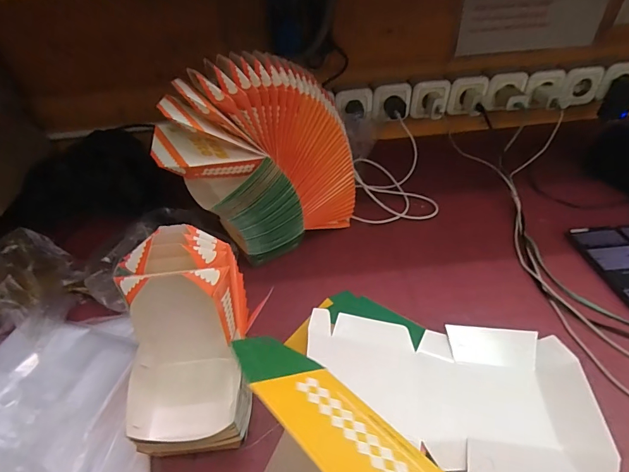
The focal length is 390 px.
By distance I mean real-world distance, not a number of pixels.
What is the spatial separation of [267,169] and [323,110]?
0.369 feet

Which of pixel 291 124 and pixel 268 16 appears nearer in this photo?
pixel 291 124

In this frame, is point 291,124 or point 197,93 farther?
point 291,124

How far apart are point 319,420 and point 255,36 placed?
2.535ft

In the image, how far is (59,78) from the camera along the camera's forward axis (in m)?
0.786

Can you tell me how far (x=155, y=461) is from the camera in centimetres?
42.2

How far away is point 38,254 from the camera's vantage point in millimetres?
598

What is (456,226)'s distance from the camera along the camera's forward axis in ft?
2.361

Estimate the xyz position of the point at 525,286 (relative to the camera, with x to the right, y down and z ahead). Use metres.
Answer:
(0.313, 0.075, 0.602)

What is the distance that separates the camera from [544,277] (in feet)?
2.038

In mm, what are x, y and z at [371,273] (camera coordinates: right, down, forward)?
(92, 62, 644)

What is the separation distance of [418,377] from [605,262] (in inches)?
14.52

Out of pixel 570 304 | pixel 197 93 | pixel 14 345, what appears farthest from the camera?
pixel 570 304

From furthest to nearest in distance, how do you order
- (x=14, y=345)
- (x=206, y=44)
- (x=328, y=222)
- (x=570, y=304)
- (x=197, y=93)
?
(x=206, y=44)
(x=328, y=222)
(x=570, y=304)
(x=14, y=345)
(x=197, y=93)

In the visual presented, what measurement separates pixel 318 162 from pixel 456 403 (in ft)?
1.203

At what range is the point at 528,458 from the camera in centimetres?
41.0

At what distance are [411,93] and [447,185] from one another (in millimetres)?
230

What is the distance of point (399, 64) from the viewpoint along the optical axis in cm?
87.6

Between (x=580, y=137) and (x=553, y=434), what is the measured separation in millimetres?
626

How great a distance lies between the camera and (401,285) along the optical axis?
0.619m

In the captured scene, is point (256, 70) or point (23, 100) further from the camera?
point (23, 100)

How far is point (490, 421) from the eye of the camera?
0.445 metres

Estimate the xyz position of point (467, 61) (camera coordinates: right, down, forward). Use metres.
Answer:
(0.334, -0.384, 0.878)
